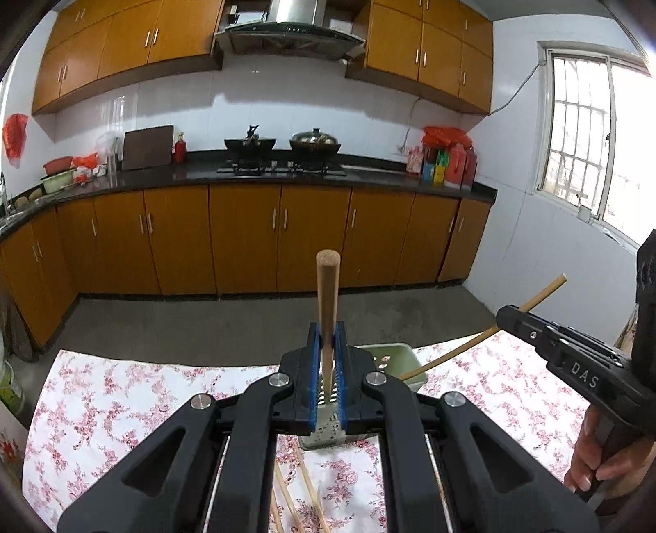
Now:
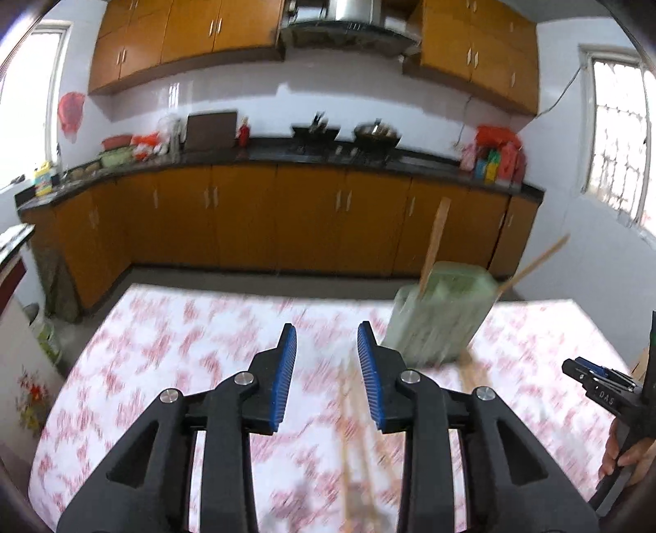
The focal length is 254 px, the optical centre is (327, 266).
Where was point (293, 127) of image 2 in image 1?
[226, 141]
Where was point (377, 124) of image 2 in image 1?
[315, 133]
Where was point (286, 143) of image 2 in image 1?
[222, 157]
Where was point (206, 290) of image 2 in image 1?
[150, 320]
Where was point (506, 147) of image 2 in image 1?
[456, 148]
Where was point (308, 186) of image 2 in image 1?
[242, 205]
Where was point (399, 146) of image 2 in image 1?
[341, 152]
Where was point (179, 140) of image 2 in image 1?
[117, 160]
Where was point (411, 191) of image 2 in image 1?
[352, 203]
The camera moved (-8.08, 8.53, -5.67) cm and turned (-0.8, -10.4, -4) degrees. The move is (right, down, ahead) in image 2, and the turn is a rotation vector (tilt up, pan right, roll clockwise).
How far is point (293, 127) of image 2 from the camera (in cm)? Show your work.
Same point in image 1: (226, 141)
Lens distortion: too large to triangulate
Estimated depth ~ 136.1 cm
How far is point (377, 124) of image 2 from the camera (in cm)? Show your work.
Same point in image 1: (315, 133)
Lens distortion: too large to triangulate
Estimated depth ~ 138.0 cm
